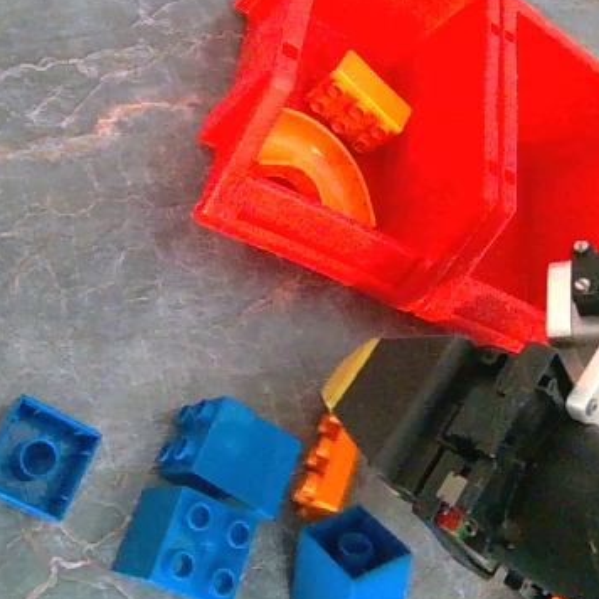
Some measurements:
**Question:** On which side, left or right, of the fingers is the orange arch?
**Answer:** right

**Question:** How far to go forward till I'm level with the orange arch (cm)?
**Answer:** 24.9

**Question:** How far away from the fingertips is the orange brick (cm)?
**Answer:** 27.8

